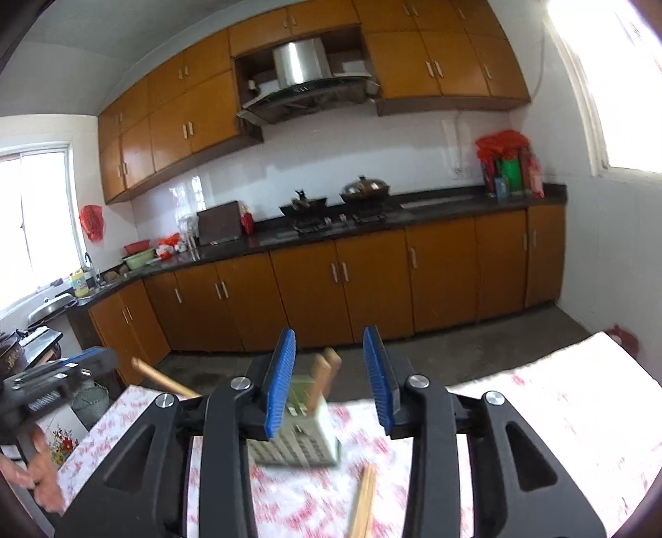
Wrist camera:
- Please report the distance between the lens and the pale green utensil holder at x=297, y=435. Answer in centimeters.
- Roughly 26.0 cm.
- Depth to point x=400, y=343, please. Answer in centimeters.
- Roughly 152.6 cm.
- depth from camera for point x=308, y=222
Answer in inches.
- Roughly 62.2 in.
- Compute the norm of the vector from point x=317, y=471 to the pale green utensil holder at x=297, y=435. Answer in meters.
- Roughly 0.095 m.
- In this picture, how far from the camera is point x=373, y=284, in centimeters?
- Roughly 141.5 cm.
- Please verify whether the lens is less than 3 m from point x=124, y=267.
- Yep.
